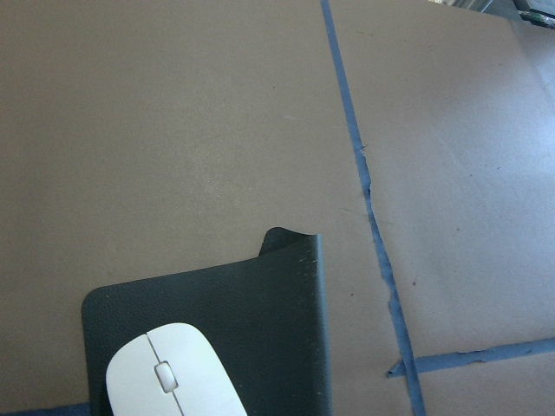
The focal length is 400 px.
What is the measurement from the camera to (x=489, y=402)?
286mm

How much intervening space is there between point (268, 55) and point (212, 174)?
143 millimetres

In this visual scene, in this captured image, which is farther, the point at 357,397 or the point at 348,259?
the point at 348,259

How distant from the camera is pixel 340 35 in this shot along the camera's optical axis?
41.5cm

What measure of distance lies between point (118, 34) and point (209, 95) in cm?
8.9

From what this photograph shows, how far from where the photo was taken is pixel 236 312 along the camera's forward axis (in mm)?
250

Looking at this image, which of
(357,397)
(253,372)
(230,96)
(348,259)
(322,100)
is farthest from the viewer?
(322,100)

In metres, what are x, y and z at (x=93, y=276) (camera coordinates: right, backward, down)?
(-0.110, -0.240, 0.039)

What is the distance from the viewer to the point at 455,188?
0.370 meters

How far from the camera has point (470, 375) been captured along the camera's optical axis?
0.290 meters

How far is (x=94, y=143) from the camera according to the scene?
0.278 m

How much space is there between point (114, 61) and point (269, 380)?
0.259 metres

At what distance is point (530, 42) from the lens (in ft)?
1.760

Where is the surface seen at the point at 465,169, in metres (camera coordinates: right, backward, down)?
(0.179, -0.385, -0.039)

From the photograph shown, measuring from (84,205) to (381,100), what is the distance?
0.918ft

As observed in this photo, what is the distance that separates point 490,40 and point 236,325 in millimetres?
483

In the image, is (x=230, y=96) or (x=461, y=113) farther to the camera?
(x=461, y=113)

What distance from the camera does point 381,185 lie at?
0.343 meters

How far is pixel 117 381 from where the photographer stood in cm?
20.0

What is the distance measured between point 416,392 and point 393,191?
0.515 feet

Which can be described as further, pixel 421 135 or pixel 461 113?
pixel 461 113

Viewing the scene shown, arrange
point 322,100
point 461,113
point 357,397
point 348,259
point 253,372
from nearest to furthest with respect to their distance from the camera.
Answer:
point 253,372 → point 357,397 → point 348,259 → point 322,100 → point 461,113

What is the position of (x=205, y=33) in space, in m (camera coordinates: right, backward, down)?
(-0.064, -0.357, -0.157)
